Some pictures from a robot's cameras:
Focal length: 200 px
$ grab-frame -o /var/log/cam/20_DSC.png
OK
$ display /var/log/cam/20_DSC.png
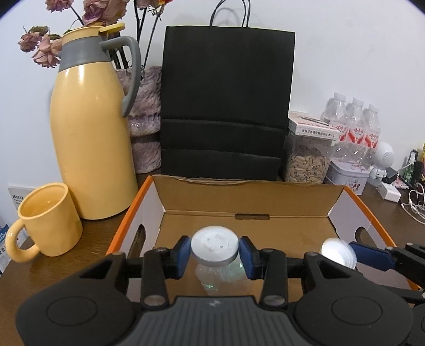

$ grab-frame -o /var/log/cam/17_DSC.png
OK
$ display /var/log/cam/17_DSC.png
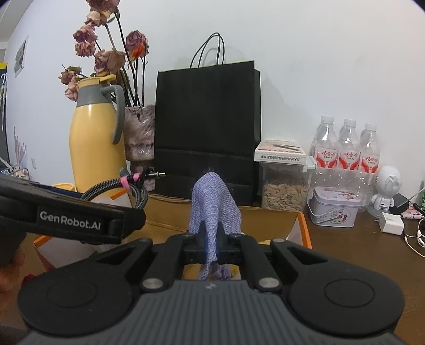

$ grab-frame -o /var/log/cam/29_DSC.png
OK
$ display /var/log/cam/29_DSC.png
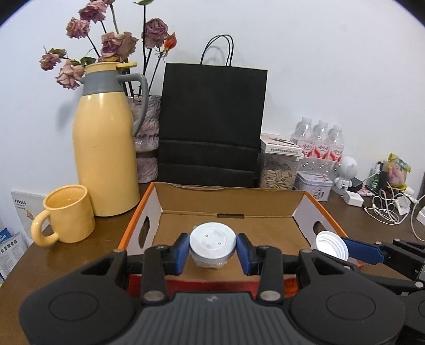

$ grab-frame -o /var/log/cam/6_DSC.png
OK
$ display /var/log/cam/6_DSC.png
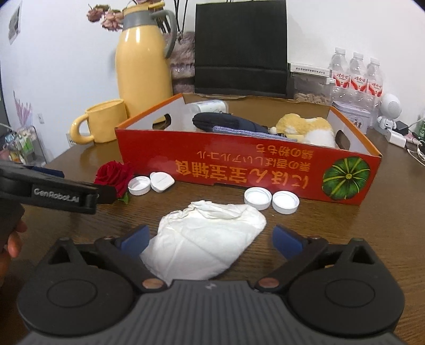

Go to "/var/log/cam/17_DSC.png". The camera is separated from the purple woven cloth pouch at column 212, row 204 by 0.120m.
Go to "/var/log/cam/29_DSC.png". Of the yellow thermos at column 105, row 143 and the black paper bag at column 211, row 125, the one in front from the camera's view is the yellow thermos.
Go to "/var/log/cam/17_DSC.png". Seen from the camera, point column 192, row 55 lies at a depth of 0.492m.
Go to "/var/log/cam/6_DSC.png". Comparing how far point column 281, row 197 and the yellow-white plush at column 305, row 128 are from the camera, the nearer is point column 281, row 197.
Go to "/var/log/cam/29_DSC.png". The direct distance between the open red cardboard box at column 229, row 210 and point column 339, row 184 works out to 0.458m.
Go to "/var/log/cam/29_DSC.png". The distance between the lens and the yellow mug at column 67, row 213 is 0.267m.
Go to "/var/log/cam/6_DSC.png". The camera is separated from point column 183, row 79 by 0.529m.
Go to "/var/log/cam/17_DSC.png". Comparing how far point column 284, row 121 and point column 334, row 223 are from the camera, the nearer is point column 334, row 223.
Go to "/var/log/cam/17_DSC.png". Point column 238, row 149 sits 0.410m from the camera.
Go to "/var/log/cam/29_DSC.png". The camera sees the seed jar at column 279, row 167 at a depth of 0.499m.
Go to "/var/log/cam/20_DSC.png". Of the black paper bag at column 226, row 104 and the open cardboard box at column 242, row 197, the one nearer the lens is the open cardboard box.
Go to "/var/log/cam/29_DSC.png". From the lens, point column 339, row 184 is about 0.598m away.
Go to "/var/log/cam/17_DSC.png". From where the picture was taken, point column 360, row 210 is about 0.406m away.
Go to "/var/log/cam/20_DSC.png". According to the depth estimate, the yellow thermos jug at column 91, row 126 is 0.248m from the camera.
